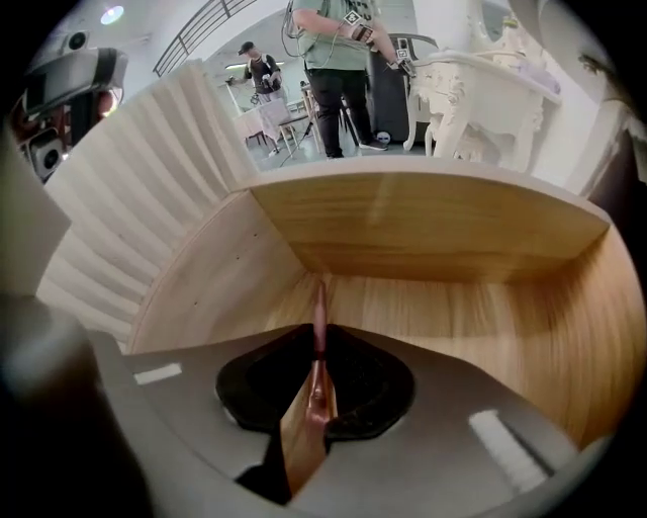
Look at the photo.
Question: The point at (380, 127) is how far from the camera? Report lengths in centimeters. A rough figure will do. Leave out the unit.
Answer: 119

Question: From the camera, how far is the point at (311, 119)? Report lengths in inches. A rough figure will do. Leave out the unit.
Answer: 48

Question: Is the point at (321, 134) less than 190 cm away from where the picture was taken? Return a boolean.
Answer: true

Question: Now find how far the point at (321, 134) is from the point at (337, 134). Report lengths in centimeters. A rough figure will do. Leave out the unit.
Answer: 13

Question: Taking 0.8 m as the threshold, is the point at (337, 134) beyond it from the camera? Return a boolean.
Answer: true

